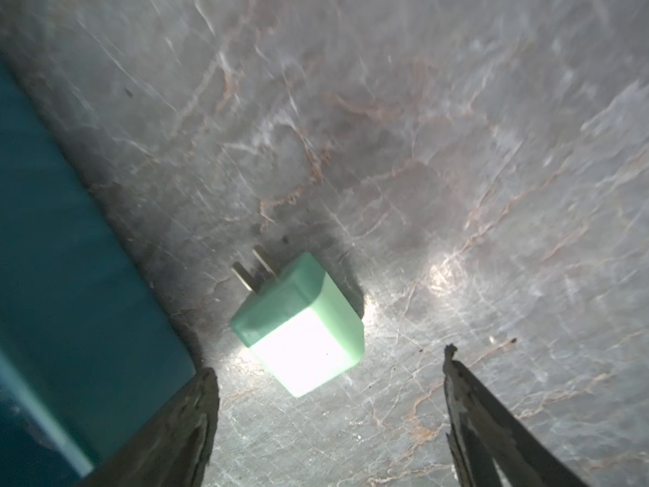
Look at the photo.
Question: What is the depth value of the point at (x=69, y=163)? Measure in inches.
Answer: 5.2

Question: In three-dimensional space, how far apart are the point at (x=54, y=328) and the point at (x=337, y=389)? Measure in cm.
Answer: 12.2

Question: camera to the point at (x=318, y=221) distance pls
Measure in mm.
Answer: 123

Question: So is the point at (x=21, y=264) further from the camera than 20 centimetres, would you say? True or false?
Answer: False

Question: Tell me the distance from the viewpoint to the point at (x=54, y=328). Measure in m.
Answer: 0.093

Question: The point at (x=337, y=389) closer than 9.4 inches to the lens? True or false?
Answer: True

